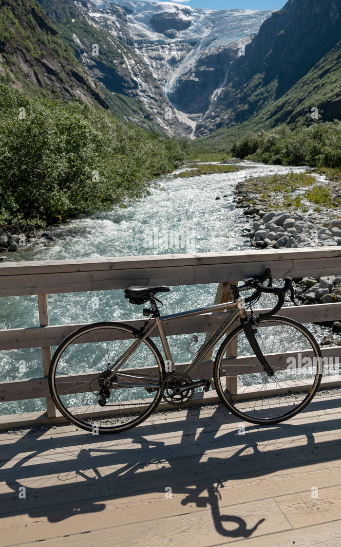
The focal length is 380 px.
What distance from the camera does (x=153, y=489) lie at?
2781 mm

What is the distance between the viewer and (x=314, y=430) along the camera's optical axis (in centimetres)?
342

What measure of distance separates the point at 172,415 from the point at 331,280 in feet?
23.9

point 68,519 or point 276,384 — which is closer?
point 68,519

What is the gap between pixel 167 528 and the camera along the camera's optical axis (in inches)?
96.9

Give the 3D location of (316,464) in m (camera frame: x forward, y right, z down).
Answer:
(3.02, 1.15, 1.51)

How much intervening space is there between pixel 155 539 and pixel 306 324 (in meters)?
7.18

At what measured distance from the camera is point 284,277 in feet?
11.7

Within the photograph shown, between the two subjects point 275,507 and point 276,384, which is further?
point 276,384

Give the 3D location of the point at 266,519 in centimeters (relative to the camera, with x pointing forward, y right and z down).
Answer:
(253, 63, 162)

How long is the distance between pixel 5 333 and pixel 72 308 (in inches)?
264

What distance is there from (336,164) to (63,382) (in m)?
40.3

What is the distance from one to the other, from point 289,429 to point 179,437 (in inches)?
39.9

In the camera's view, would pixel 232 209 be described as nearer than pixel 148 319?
No

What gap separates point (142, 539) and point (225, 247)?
1249 cm

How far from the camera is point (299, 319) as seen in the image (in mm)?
3758

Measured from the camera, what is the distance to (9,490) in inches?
108

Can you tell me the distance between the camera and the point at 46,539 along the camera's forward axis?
2.36 metres

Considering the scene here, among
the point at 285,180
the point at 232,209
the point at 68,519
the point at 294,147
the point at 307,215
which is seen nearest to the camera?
the point at 68,519

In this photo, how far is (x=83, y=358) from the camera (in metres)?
6.43

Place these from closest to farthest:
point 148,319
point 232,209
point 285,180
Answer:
point 148,319
point 232,209
point 285,180

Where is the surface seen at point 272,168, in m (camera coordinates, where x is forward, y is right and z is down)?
(50.66, 13.84, -14.26)

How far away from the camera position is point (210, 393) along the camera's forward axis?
12.4 ft
